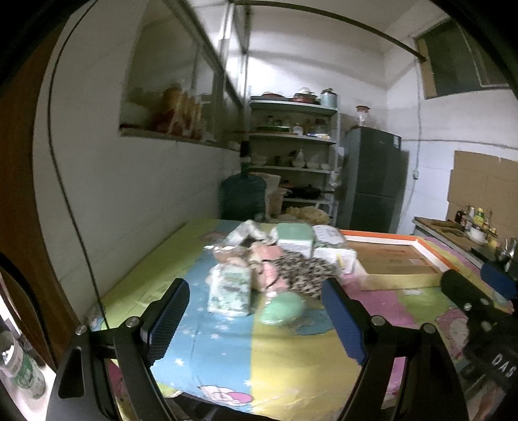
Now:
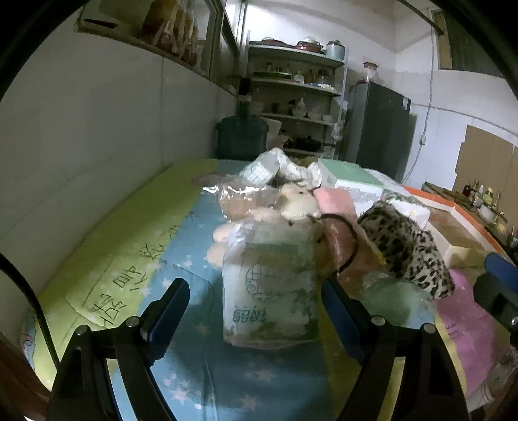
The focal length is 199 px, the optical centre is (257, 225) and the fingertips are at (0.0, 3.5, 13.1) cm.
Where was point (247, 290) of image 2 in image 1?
[218, 289]
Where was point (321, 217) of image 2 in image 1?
[262, 261]
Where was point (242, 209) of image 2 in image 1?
[225, 257]
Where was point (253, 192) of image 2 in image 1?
[230, 249]
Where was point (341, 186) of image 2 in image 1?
[281, 242]
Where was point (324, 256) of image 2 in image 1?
[262, 280]
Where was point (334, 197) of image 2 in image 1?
[270, 250]
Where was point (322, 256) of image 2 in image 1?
[261, 280]
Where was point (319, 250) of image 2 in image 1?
[260, 277]
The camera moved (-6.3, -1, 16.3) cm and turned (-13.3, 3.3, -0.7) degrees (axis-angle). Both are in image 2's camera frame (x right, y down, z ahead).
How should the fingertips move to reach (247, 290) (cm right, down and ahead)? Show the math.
Match in image 1: (218, 289)
Lens distortion: too large to triangulate
Depth: about 10.4 cm
Right of the camera = (x - centre x) * depth / focal length = (247 - 257) * 10.4 / 199 = -0.5 cm
Down from the camera = (y - centre y) * depth / focal length = (290 - 225) * 10.4 / 199 = 3.4 cm
Offset = (right, down, depth) - fingertips = (-0.5, 3.4, 10.4) - (0.0, 3.5, 13.1) = (-0.5, -0.1, -2.7) cm
Would closing now pinch that exact spot? maybe
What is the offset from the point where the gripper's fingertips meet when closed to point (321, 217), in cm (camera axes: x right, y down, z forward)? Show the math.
Match in image 1: (262, 261)
Lens distortion: small
Without the rotation = (262, 261) rotated by (13.3, -3.3, 0.7) degrees = (250, 214)
Parallax in x = 250 - 321 = -71 px
Pixels from centre = 250 - 257 = -7 px
Depth = (focal length * move right - pixels from centre * move ahead) / parallax = (199 * (-6.3) - (-7) * 16.3) / (-71) = (-1253.7 - (-114.1)) / (-71) = -1139.6 / (-71) = 16.1 cm
Right of the camera: about 5.4 cm
Down from the camera: about -0.7 cm
Offset = (right, down, depth) - fingertips = (5.4, -0.7, 16.1) - (0.0, 3.5, 13.1) = (5.4, -4.2, 3.0) cm
Would closing now pinch that exact spot? no
